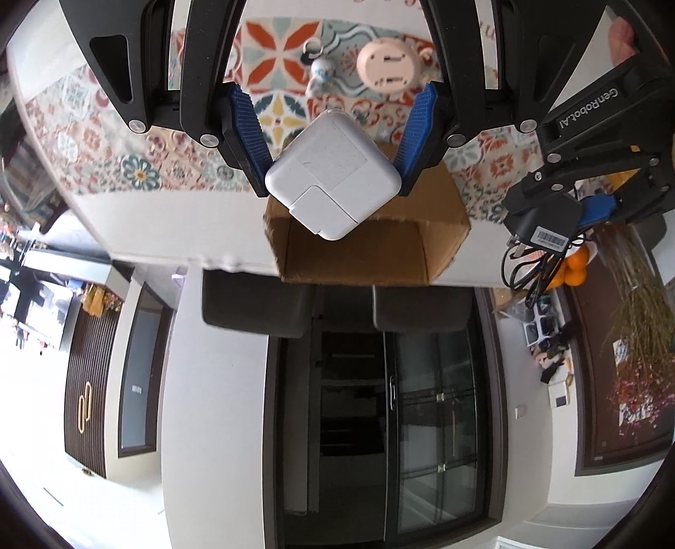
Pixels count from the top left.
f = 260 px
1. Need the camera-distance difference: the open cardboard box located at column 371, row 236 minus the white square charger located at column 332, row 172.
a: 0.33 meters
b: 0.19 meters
a
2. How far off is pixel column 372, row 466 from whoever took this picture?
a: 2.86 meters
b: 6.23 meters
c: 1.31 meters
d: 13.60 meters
c
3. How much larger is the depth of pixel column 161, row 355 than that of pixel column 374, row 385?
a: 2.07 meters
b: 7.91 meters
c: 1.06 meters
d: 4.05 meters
c
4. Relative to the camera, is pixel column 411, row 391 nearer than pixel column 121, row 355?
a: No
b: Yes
b
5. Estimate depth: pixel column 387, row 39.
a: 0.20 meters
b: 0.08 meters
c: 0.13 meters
a
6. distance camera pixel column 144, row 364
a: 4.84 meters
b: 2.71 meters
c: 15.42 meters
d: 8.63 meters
b
